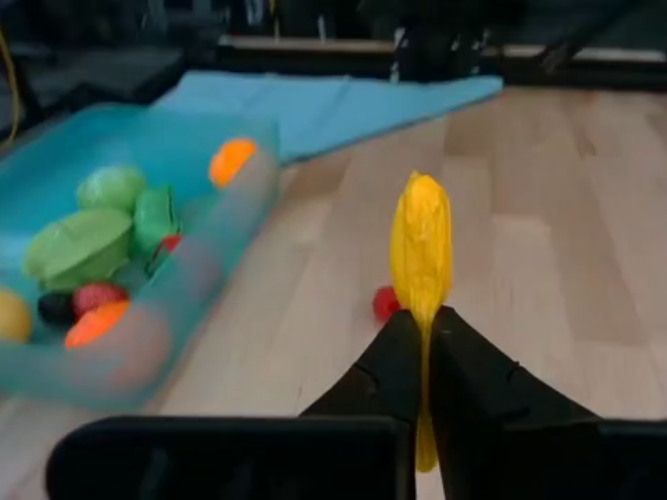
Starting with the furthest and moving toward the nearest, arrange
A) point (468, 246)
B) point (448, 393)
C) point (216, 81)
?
point (216, 81) → point (468, 246) → point (448, 393)

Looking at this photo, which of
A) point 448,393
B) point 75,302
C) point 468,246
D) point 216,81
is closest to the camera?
point 448,393

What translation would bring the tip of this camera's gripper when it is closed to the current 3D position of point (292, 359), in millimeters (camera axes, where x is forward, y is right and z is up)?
(171, -46, -47)

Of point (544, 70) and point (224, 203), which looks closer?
point (224, 203)

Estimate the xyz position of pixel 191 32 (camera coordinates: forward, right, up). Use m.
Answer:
(2.861, -0.865, 1.334)

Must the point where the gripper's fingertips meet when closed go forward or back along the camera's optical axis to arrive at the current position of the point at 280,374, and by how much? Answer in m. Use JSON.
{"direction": "forward", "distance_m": 0.163}

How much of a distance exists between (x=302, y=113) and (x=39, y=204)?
28.8 cm

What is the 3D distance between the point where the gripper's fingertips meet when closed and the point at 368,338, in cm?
18.2

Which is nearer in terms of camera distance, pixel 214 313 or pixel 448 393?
pixel 448 393

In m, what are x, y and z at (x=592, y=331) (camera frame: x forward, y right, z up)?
(0.274, 0.168, -0.053)

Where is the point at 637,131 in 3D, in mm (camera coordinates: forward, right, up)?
(475, 344, 135)

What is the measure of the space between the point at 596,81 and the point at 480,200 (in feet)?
1.076

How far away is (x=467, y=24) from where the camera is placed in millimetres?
589

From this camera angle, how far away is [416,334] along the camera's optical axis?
0.089m

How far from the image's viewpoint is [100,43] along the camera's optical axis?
3516 millimetres

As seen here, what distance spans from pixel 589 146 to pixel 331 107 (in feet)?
0.991

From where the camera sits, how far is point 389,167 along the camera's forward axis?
0.447m

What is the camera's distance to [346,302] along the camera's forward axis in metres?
0.312

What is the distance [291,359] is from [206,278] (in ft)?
0.256

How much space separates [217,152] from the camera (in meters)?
0.398

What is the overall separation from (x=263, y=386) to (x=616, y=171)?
1.260 ft

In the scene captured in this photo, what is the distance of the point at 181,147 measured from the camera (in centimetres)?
43.4

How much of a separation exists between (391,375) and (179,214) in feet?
1.198

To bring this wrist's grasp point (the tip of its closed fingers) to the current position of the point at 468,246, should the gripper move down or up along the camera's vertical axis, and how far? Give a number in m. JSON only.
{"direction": "up", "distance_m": 0.023}

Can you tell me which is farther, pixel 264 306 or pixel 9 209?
pixel 9 209

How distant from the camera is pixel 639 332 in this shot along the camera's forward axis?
26.9 cm

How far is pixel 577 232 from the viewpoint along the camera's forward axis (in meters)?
0.349
